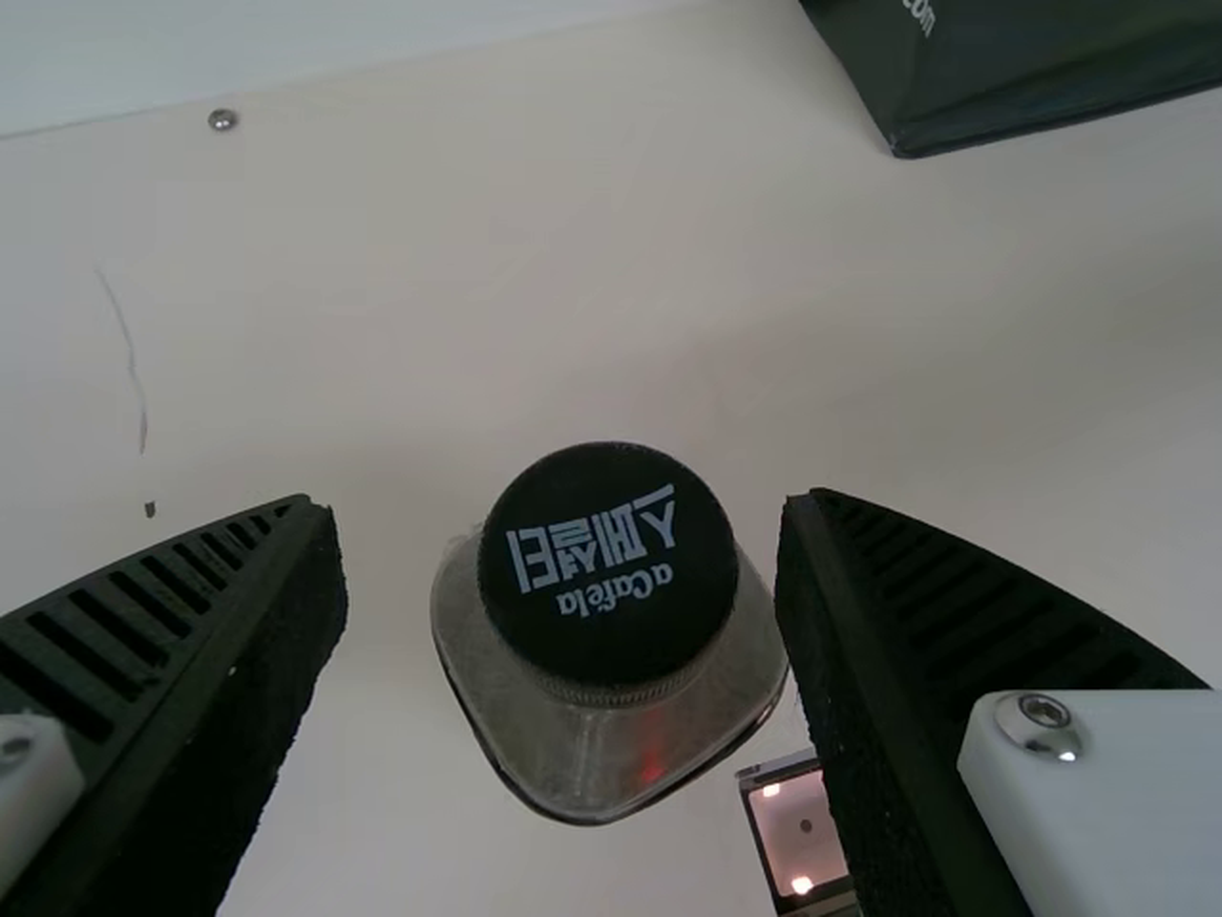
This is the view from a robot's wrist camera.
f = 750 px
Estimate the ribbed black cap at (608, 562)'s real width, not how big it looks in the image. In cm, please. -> Approximately 3.7 centimeters.
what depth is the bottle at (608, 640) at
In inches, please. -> Approximately 4.1 inches.
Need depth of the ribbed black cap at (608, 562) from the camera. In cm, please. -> Approximately 10.9 centimeters.
